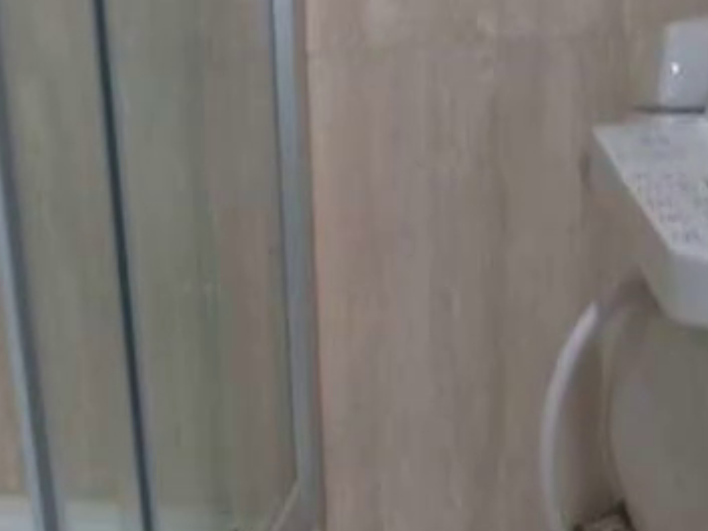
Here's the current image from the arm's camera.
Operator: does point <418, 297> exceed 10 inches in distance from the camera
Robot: Yes.
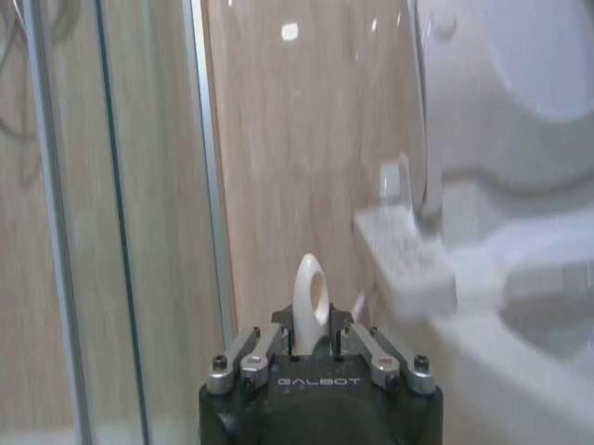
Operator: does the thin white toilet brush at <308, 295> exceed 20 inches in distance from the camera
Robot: No.
